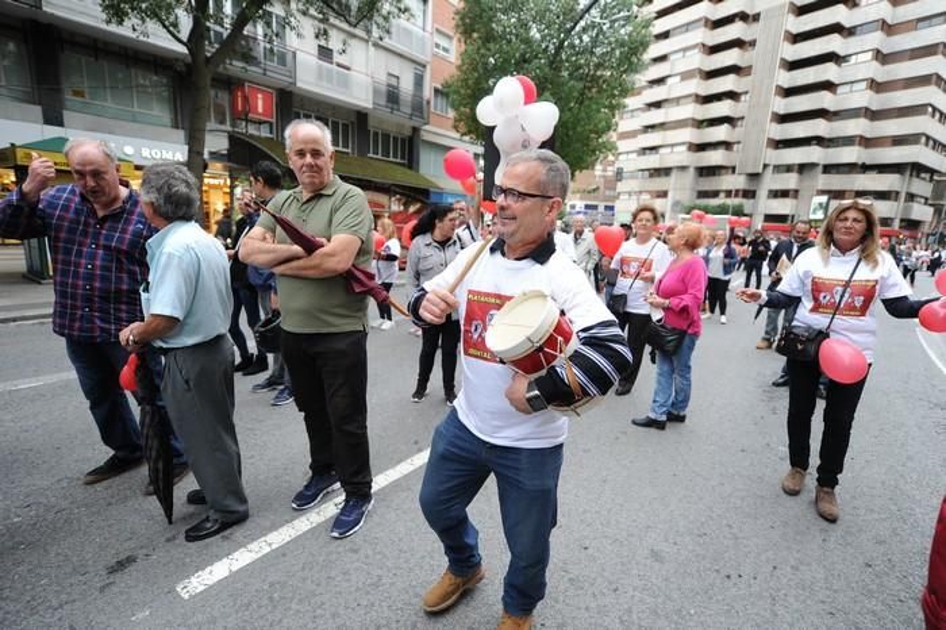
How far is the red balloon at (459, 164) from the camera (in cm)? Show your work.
Edges: (459, 148), (459, 181)
Physical size: about 29.7 cm
Apparent size = 181 - 148 = 33 px
Focal length: about 470 px
Depth = focal length * physical size / apparent size = 470 * 29.7 / 33 = 423.0 cm
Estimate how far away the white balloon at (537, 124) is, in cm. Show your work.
Edges: (539, 101), (539, 143)
Physical size: about 22.4 cm
Apparent size = 143 - 101 = 42 px
Depth = focal length * physical size / apparent size = 470 * 22.4 / 42 = 250.7 cm
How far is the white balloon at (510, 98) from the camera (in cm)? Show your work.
Edges: (508, 76), (508, 115)
Physical size: about 21.5 cm
Apparent size = 115 - 76 = 39 px
Depth = focal length * physical size / apparent size = 470 * 21.5 / 39 = 259.1 cm
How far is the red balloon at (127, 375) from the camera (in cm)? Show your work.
Edges: (131, 353), (129, 392)
Physical size: about 21.4 cm
Apparent size = sqrt((131 - 129)^2 + (392 - 353)^2) = 39 px
Depth = focal length * physical size / apparent size = 470 * 21.4 / 39 = 257.9 cm
